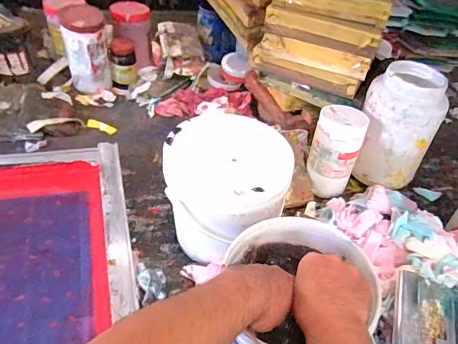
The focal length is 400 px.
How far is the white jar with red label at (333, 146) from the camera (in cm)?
79.7
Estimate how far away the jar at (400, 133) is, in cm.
82.4
